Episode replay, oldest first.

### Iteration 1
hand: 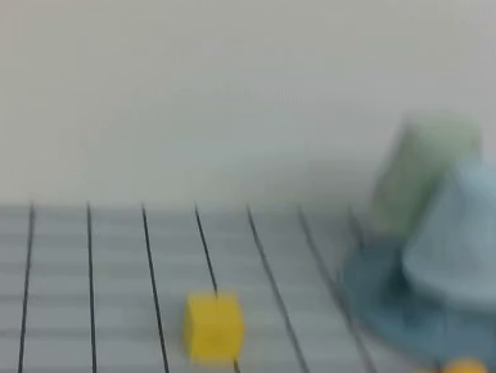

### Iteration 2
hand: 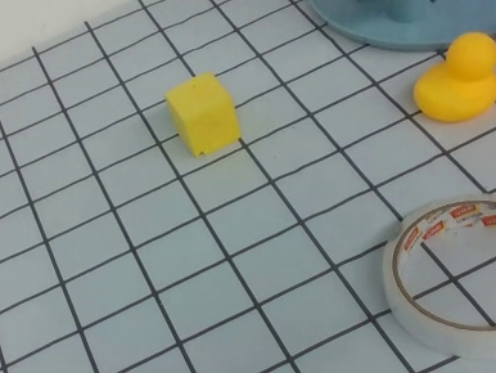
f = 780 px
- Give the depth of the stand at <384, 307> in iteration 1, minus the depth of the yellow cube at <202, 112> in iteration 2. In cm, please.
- 15cm
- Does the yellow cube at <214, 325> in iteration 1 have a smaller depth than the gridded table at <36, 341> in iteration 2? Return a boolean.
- false
